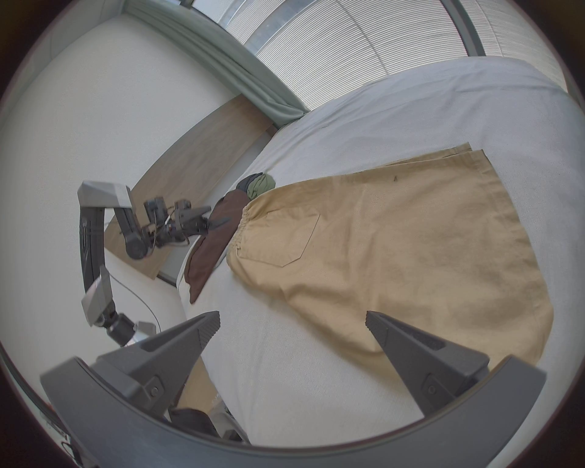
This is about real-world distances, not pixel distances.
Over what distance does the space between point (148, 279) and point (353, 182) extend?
3.479ft

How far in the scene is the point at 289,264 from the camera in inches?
8.80

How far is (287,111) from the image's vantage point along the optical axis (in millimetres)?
1043

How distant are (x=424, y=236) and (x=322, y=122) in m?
0.683

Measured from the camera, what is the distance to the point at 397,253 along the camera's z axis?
0.500 ft

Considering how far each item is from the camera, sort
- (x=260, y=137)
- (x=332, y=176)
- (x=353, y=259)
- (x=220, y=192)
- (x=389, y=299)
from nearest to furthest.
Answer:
(x=389, y=299) → (x=353, y=259) → (x=332, y=176) → (x=220, y=192) → (x=260, y=137)

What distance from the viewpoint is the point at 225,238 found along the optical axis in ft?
1.539

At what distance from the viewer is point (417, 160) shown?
0.583 feet

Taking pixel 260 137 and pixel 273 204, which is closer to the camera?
pixel 273 204

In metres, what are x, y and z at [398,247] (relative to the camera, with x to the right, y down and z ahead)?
(0.119, 0.014, 0.155)

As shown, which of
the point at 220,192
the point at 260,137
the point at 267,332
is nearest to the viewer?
the point at 267,332

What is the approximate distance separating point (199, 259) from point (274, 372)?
451 millimetres

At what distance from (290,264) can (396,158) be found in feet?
0.813

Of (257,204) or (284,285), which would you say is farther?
(257,204)

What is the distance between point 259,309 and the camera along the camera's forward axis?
0.242 meters

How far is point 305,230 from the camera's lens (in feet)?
0.847

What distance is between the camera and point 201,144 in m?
0.880

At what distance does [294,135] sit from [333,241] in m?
0.751

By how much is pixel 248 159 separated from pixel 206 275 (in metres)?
0.966

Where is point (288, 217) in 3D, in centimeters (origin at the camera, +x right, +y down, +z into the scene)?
(-0.5, -3.4, 30.7)

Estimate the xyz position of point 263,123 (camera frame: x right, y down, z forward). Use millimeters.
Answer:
(-243, -954, 1176)

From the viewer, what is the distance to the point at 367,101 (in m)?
0.470

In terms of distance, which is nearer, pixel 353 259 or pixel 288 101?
pixel 353 259
